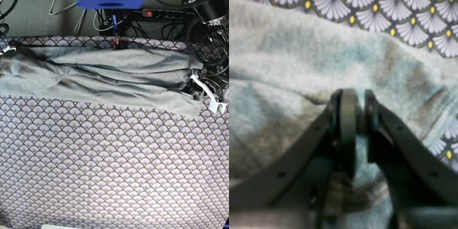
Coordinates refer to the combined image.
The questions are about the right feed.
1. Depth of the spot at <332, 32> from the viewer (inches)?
Approximately 4.7 inches.
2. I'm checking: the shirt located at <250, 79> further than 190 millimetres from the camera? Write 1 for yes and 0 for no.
0
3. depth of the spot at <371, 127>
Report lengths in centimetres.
Approximately 9.1 centimetres.
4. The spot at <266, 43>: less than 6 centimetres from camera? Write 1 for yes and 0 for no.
0
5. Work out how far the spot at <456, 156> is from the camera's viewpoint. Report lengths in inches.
Approximately 5.5 inches.
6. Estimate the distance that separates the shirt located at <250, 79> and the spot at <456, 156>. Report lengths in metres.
Approximately 0.166 metres.
